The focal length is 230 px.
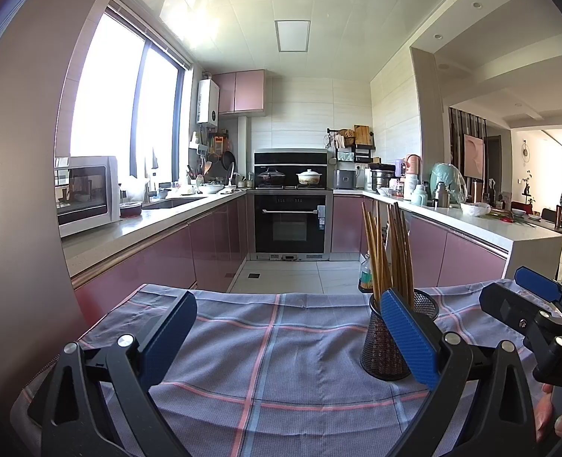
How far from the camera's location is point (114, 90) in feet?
3.443

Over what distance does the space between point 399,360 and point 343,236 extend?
7.606ft

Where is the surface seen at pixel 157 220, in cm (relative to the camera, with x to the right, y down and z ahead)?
(-47.3, -3.0, 78.8)

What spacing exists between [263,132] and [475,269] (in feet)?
8.976

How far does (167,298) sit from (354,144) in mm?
2848

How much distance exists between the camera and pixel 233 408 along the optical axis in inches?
7.57

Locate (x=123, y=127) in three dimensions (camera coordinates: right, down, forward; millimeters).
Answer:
(-1152, -727, 1259)

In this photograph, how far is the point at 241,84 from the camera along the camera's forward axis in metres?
2.395

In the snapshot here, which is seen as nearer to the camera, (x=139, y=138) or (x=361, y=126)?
(x=139, y=138)

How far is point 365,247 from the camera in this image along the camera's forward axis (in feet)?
7.820

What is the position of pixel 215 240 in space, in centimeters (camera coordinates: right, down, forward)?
(-43.6, 8.2, 148.3)

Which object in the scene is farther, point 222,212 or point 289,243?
point 289,243

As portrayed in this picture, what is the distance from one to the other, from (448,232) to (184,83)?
2.674 metres

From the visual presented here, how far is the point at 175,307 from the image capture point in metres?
0.094

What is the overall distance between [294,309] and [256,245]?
7.150ft

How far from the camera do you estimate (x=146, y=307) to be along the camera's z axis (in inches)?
14.34

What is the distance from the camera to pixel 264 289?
1.942 metres

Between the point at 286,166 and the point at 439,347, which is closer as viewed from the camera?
the point at 439,347

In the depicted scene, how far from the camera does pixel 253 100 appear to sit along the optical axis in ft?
8.017

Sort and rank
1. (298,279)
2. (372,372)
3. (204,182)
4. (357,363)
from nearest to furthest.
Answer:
(372,372), (357,363), (298,279), (204,182)

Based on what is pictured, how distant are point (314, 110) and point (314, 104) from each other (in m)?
0.086

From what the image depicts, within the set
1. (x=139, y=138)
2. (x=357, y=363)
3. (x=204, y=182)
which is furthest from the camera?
(x=204, y=182)

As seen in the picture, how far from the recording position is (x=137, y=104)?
133.6 centimetres
